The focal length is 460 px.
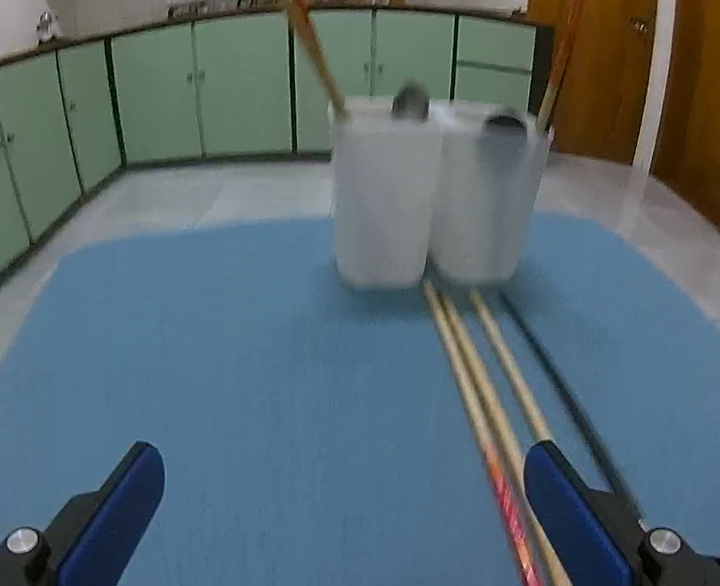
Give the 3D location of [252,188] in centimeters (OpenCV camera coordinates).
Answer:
(-45.8, -45.3, 189.1)

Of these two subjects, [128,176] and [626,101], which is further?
[626,101]

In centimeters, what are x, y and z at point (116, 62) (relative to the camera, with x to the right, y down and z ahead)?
(-120.3, -118.5, 184.3)

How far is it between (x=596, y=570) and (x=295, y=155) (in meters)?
2.271

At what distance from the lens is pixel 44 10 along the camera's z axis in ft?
5.761

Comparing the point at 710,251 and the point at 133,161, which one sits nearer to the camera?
the point at 710,251

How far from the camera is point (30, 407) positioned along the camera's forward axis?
221 mm

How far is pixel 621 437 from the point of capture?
0.216m

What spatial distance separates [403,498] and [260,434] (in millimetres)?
80

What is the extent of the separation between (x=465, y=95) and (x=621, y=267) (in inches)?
72.87

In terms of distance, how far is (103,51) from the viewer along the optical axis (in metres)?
1.775

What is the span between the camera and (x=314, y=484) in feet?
0.645

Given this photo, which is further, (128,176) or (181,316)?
(128,176)

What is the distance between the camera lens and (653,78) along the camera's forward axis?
226.0 cm

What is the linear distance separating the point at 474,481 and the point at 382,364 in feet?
0.302

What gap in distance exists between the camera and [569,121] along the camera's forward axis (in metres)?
2.526

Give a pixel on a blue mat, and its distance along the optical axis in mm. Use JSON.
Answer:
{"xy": [283, 417], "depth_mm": 230}

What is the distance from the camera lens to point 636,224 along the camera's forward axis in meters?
1.777
